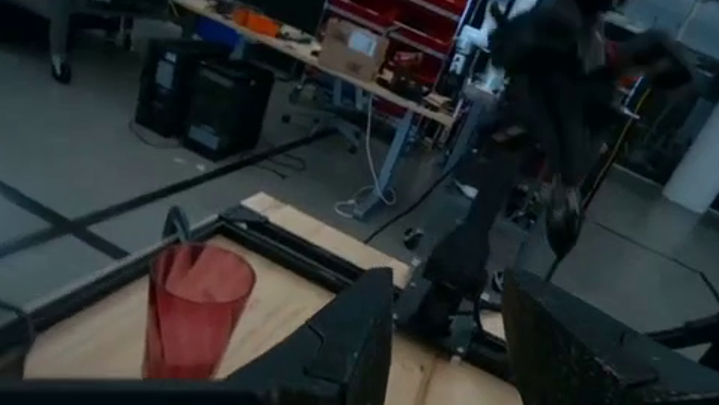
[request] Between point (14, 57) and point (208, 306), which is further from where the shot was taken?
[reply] point (14, 57)
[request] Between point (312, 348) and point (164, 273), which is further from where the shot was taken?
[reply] point (164, 273)
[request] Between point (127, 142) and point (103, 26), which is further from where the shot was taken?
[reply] point (103, 26)
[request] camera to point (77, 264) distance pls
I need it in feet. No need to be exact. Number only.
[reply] 6
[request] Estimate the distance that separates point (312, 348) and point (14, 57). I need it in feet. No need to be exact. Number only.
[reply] 13
